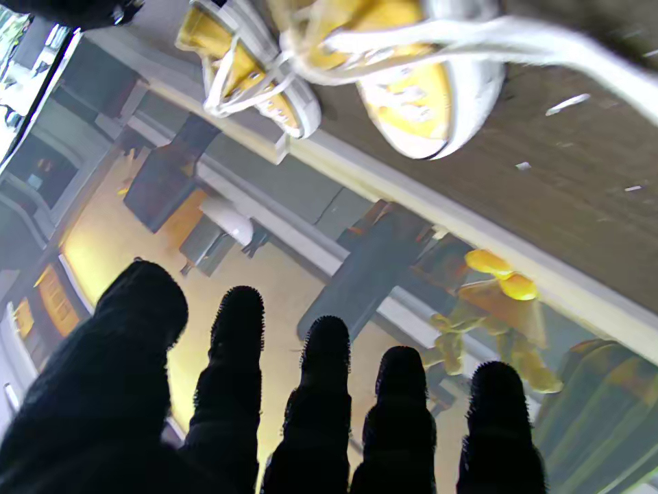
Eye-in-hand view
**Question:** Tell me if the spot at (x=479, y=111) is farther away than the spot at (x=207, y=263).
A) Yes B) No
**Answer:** B

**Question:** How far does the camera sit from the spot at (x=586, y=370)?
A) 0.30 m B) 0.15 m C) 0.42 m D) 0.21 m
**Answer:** C

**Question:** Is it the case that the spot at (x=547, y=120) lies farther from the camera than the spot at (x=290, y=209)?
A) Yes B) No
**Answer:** B

